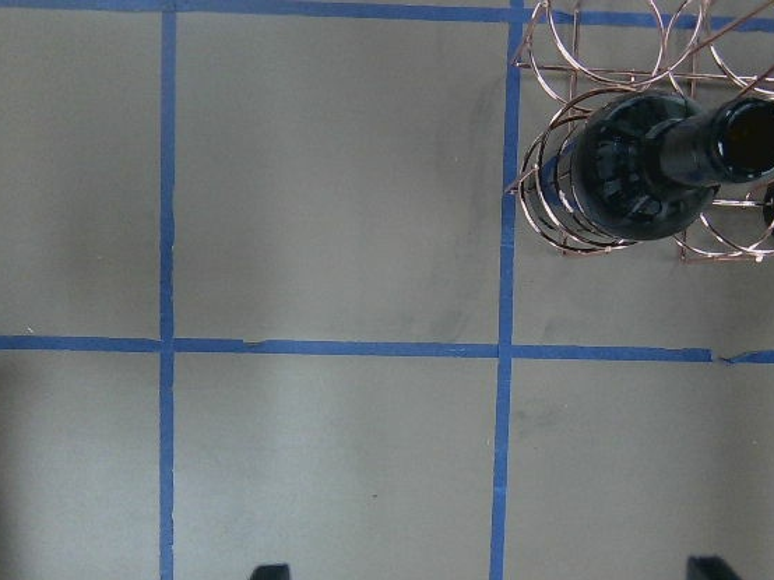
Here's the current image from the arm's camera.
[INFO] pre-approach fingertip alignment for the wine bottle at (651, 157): right by 3.1 in, then up by 4.8 in
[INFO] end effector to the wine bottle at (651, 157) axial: 4.9 in
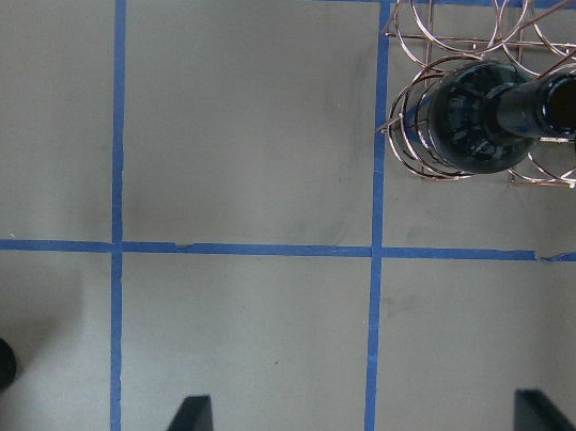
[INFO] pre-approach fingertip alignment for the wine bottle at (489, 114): right by 3.1 in, then up by 4.2 in
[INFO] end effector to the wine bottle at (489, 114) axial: 4.8 in
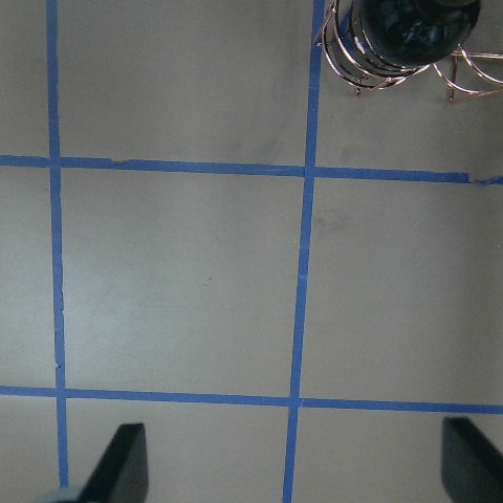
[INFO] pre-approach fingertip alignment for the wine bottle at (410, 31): right by 3.0 in, then up by 6.8 in
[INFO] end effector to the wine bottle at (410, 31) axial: 5.3 in
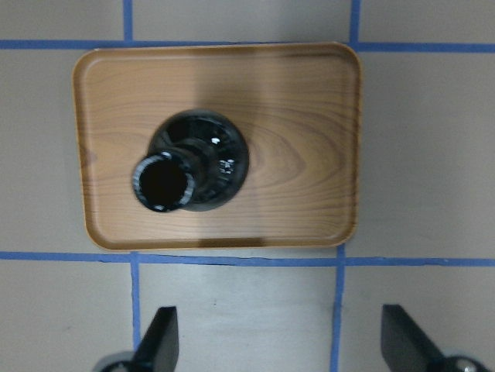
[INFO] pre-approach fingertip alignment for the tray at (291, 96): right by 1.3 in, then up by 5.2 in
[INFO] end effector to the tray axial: 9.7 in
